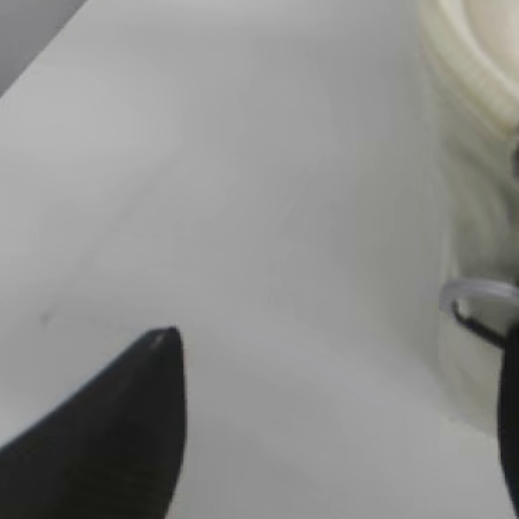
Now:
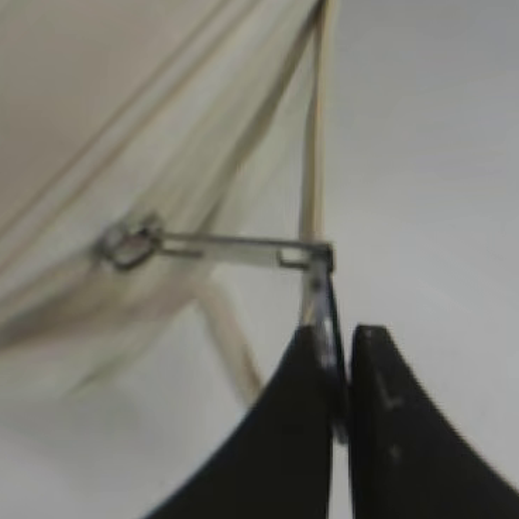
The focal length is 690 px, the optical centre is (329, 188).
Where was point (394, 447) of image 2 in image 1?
on the gripper
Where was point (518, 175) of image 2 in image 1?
out of view
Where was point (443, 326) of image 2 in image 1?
out of view
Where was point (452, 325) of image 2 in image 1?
out of view
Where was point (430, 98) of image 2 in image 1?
out of view
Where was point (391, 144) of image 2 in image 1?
out of view
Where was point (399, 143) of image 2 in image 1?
out of view
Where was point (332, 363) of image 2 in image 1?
on the gripper
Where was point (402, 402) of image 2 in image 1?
on the gripper
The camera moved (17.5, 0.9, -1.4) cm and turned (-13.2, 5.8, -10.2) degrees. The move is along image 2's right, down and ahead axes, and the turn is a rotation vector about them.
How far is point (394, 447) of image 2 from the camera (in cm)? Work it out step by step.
Same point in image 1: it moves with the camera, so can't triangulate
Depth by eye ~ 8.0 cm
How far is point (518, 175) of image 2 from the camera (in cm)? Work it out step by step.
Same point in image 1: out of view, so can't triangulate
Depth by eye ~ 22.5 cm
